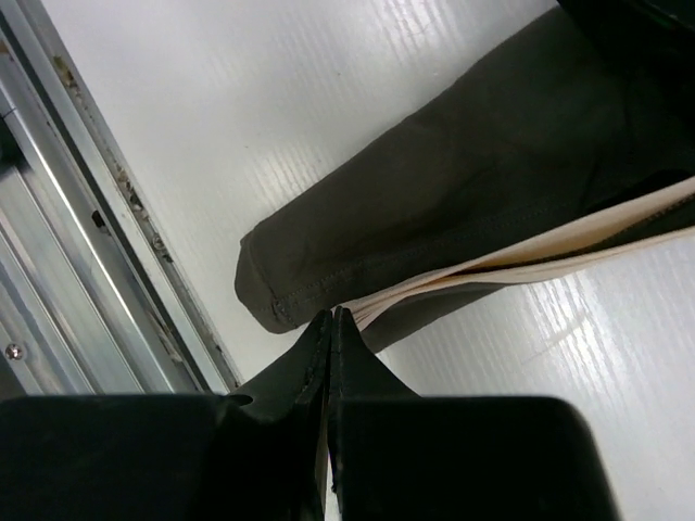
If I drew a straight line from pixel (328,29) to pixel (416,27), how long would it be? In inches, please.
1.5 in.
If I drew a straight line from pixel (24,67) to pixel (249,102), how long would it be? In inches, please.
4.8 in.
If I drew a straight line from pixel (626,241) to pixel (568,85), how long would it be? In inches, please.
2.5 in.
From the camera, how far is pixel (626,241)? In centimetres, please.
16.3 cm.
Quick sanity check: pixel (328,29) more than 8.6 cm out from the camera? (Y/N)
Y.
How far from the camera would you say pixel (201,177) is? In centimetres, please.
20.7 cm.
